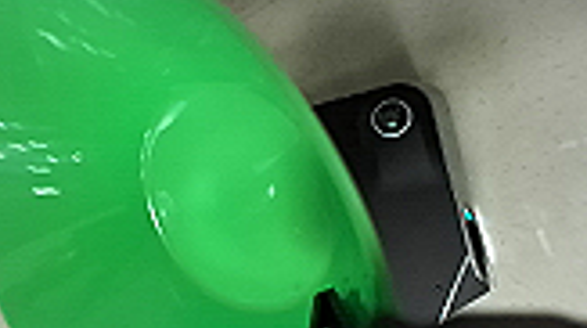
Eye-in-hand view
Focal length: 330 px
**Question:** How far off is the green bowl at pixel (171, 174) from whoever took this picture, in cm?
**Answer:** approximately 18.4cm

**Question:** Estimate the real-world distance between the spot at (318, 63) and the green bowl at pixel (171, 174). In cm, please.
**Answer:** approximately 68.9cm

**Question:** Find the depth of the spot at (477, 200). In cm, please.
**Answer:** approximately 67.7cm

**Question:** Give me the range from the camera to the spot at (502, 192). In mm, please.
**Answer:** approximately 658mm

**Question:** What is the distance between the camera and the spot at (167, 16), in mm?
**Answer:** approximately 129mm

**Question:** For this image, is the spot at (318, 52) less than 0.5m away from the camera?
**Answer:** no

